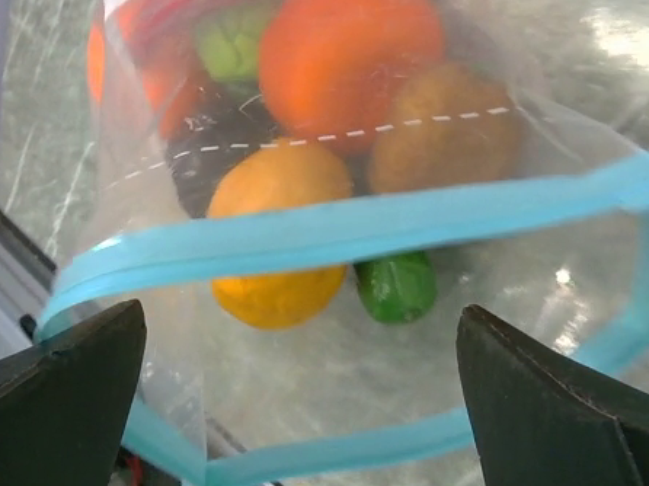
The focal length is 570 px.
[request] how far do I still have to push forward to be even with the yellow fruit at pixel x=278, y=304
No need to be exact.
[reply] The yellow fruit at pixel x=278, y=304 is 0.05 m ahead.
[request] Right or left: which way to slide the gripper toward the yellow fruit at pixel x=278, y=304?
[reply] Confirmed: left.
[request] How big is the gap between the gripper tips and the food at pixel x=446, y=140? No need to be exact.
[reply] 0.09 m from the fingertips.
